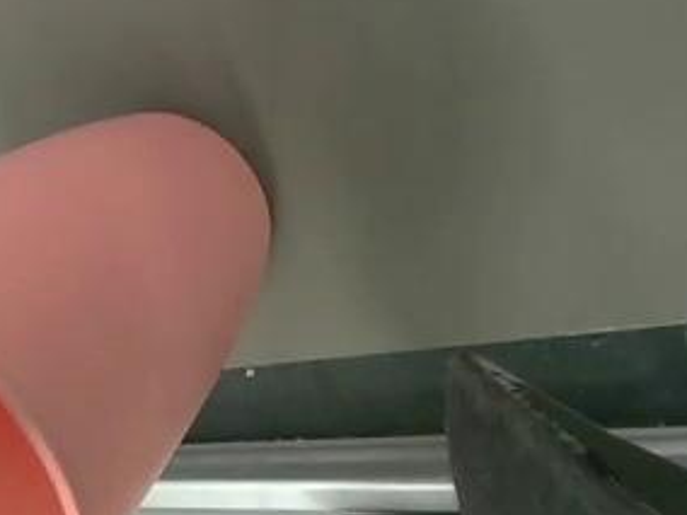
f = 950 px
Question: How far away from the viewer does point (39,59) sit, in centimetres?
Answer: 23 centimetres.

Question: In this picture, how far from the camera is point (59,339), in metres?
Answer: 0.15 metres.

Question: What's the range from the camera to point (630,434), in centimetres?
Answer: 23 centimetres.

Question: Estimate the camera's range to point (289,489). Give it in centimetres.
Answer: 27 centimetres.

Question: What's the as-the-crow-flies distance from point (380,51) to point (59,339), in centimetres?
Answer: 9 centimetres.

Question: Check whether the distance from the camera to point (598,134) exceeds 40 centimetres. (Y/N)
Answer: N.

